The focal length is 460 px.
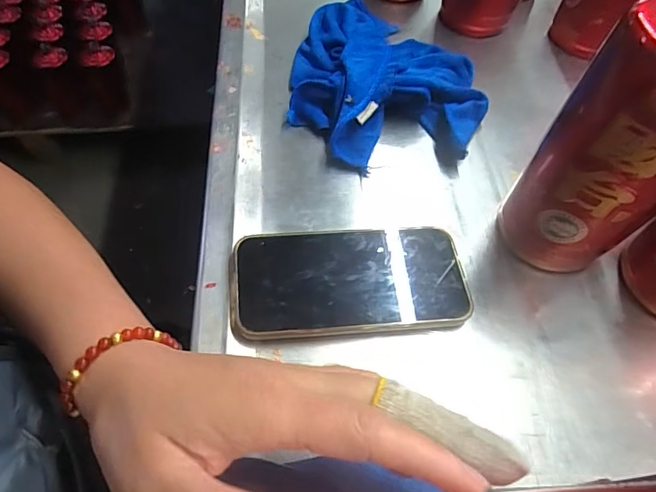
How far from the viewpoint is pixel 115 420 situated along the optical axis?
0.577 feet

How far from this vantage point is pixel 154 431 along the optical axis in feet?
0.54

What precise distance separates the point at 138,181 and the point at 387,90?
0.98 m

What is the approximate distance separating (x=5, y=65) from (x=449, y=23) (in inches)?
39.47

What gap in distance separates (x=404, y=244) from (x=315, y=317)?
0.295 ft

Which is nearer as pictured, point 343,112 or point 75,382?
point 75,382

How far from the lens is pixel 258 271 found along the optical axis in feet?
1.04

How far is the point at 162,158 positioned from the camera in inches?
47.32

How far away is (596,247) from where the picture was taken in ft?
1.05

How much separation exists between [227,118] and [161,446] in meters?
0.31

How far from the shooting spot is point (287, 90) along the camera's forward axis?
0.43m

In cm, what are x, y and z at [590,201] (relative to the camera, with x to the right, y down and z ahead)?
(15.2, -2.6, 28.2)

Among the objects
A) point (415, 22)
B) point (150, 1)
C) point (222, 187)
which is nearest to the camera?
point (222, 187)

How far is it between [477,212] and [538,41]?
0.26 meters

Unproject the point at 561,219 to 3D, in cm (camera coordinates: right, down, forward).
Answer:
(14.7, -1.7, 30.4)

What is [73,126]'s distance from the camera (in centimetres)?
110.7

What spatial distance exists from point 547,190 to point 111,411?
0.28 m

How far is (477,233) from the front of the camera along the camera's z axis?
36.7 centimetres

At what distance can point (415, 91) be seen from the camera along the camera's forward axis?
15.74 inches

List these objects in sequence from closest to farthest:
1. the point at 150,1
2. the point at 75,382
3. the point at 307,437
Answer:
the point at 307,437
the point at 75,382
the point at 150,1

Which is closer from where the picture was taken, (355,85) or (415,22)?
(355,85)

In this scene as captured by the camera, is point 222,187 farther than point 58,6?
No

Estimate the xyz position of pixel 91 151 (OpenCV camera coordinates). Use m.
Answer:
(-0.607, -0.242, 1.146)
